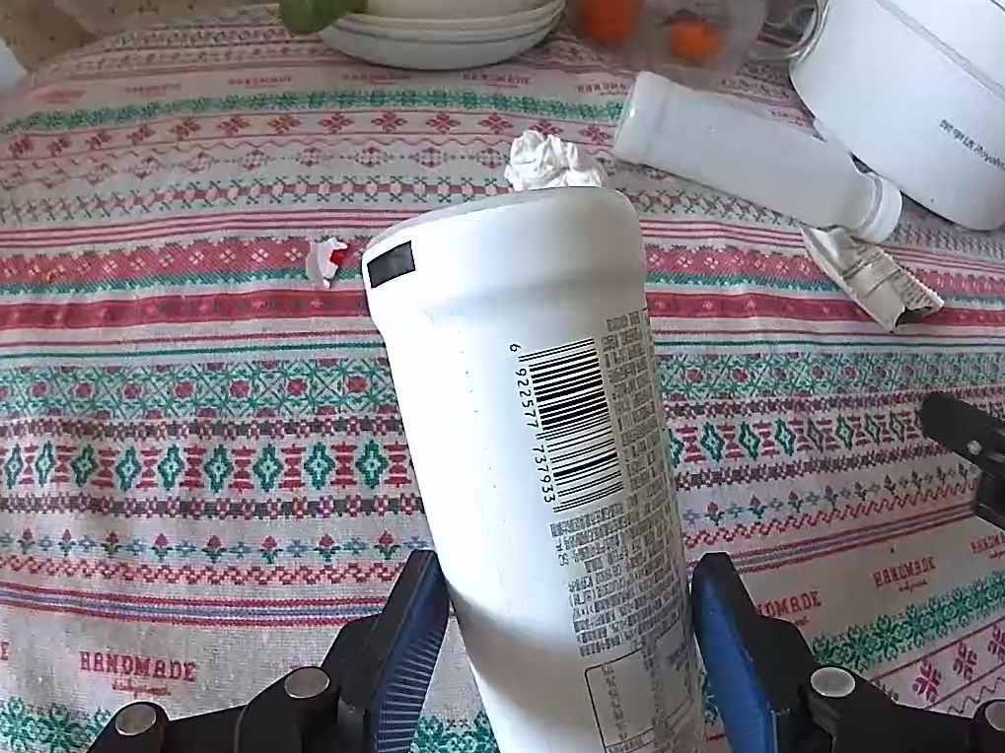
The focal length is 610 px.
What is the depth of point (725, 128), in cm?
28.0
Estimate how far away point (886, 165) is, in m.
0.349
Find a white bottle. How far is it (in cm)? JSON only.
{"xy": [538, 497], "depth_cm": 8.7}
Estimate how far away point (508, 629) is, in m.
0.091
